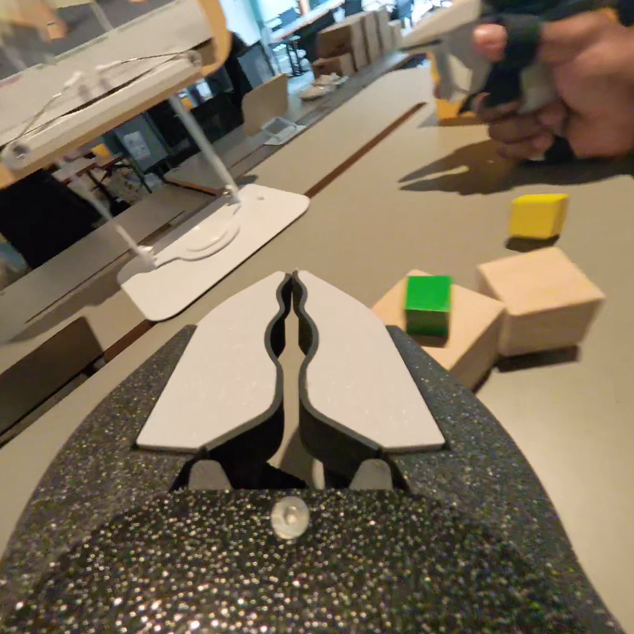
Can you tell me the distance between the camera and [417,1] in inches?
191.94

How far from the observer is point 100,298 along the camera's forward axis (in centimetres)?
36.5

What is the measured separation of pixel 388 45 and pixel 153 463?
3.15 meters

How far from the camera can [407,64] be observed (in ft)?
7.34

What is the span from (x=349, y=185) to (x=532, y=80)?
0.18 m

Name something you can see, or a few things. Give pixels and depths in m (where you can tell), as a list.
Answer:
- tilted board (38, 27)
- small green cube (429, 303): 0.142 m
- large plain wooden cube (460, 342): 0.149 m
- beige table (593, 461): 0.153 m
- dark groove (362, 153): 0.420 m
- yellow cube (537, 215): 0.224 m

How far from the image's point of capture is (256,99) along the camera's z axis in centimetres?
162.8

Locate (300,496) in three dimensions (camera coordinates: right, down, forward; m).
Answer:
(-0.003, 0.030, 0.054)

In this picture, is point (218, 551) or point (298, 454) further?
point (298, 454)

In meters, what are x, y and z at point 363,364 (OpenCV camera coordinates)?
(0.012, 0.012, 0.086)

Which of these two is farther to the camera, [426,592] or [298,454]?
[298,454]

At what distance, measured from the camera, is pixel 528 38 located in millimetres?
220

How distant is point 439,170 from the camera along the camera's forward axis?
0.34 m

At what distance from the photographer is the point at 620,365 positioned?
175 millimetres

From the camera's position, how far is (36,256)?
76.48 inches

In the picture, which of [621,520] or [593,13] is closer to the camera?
[621,520]

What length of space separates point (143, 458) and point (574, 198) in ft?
1.08

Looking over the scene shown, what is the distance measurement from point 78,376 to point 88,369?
1.0 centimetres
